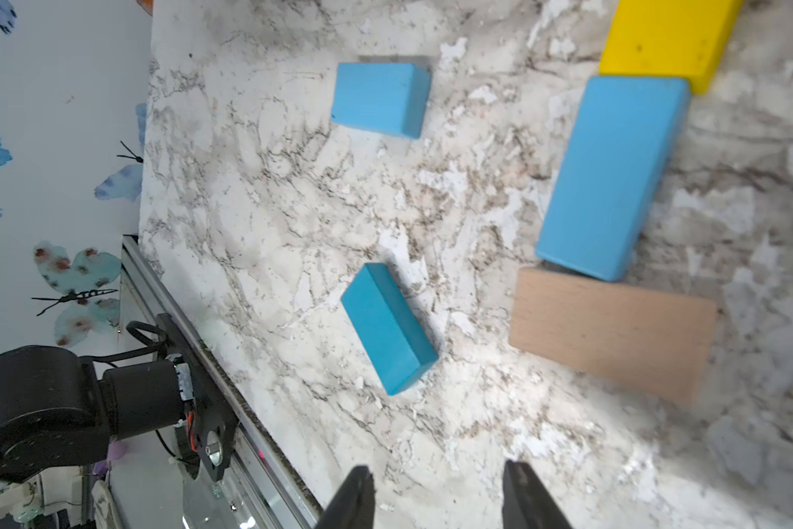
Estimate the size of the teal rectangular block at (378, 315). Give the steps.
Real span ≈ 6.0 cm
Edge pixels: (356, 276), (416, 380)
Apparent span = √((416 - 356)² + (380 - 276)²) = 120 px
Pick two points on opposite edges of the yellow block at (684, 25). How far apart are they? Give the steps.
Real span ≈ 3.1 cm
Edge pixels: (618, 5), (726, 39)
Apparent span = √((726 - 618)² + (39 - 5)²) = 113 px
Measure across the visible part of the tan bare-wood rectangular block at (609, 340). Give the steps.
Real span ≈ 2.9 cm
Edge pixels: (602, 377), (620, 284)
Apparent span = √((620 - 602)² + (377 - 284)²) = 95 px
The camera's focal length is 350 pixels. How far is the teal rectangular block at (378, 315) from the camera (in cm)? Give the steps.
Depth = focal length · real span / apparent span = 350 · 6.0 / 120 = 17.5 cm
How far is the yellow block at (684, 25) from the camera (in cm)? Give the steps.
Depth = focal length · real span / apparent span = 350 · 3.1 / 113 = 9.6 cm
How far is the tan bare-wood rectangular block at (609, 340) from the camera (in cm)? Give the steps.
Depth = focal length · real span / apparent span = 350 · 2.9 / 95 = 10.7 cm
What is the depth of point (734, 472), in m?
0.108
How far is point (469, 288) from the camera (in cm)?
16.5
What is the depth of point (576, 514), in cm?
13.8
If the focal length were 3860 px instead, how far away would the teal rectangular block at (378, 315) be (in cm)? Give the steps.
Depth = focal length · real span / apparent span = 3860 · 6.0 / 120 = 193.0 cm
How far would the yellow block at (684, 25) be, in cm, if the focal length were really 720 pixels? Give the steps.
Depth = focal length · real span / apparent span = 720 · 3.1 / 113 = 19.8 cm
